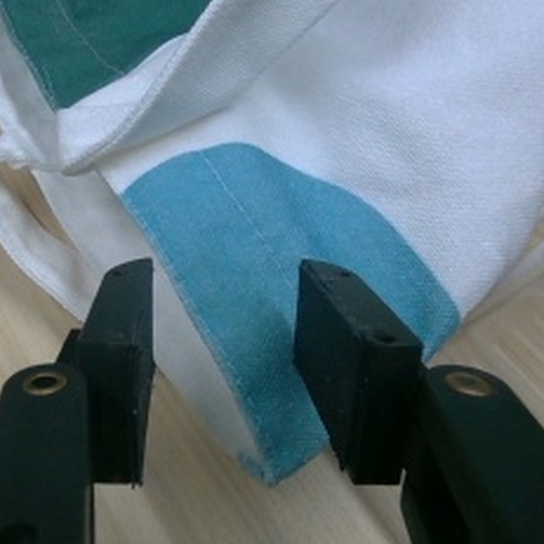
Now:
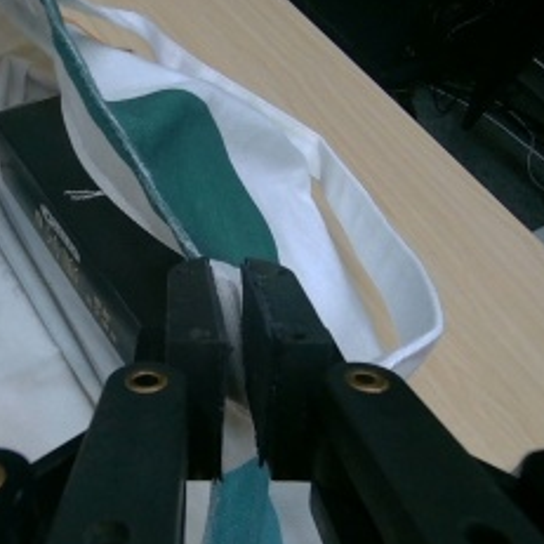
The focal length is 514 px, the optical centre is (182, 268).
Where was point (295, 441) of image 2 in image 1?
on the gripper
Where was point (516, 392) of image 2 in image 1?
out of view
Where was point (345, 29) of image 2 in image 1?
out of view
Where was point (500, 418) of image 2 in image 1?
out of view
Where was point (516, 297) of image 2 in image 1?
out of view
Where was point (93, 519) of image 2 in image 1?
on the gripper
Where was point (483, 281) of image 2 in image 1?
out of view
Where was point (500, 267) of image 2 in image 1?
out of view
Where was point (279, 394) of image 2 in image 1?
on the gripper
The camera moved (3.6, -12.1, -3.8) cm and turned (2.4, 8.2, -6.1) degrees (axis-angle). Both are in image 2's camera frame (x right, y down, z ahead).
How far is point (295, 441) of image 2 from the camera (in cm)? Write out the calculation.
In image 1: it moves with the camera, so can't triangulate
Estimated depth ≈ 8.1 cm
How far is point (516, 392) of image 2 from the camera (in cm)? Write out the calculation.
In image 1: out of view, so can't triangulate
Estimated depth ≈ 32.6 cm
